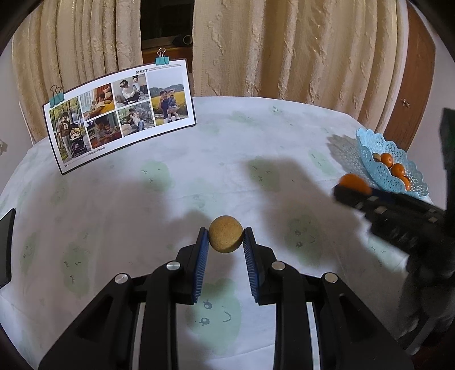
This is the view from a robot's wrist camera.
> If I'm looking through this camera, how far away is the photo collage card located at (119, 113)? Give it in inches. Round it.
It's 10 inches away.
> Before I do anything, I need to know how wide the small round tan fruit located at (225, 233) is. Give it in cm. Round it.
Something like 2 centimetres.
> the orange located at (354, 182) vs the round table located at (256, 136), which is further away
The farther one is the round table.
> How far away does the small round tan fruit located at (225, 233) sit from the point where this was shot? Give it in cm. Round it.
Estimated at 11 centimetres.
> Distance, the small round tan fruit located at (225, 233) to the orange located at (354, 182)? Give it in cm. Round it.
Estimated: 14 centimetres.
